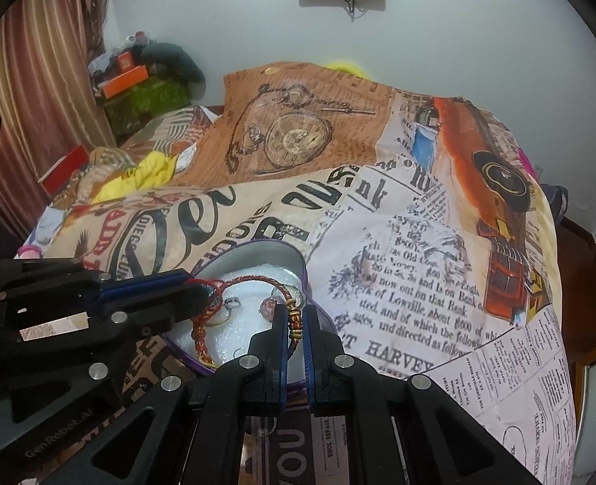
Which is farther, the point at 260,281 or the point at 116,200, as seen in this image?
the point at 116,200

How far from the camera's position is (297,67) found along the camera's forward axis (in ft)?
1.69

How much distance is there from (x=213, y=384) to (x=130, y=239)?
21.5 centimetres

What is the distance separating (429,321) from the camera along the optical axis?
152mm

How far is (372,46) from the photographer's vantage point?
2.913ft

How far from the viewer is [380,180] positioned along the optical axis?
0.912 ft

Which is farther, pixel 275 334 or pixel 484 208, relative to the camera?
pixel 484 208

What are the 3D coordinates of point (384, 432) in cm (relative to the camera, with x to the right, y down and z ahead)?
(2.2, 4.7, 4.7)

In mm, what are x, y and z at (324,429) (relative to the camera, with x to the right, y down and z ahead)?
(16, 105, 111)

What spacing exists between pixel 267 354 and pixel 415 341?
11.0 cm

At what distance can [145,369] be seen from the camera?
0.412 feet

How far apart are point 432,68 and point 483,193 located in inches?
37.34

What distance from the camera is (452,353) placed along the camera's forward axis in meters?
0.13

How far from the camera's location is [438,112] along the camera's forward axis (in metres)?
0.48

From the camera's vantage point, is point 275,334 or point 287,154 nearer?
point 275,334

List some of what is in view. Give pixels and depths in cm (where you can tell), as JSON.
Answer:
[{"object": "box", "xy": [258, 247], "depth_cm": 17.0}, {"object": "bracelet", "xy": [254, 282]}, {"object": "striped curtain", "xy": [36, 86]}]

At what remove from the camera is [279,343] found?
0.09 meters

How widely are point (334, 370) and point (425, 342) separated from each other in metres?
0.10
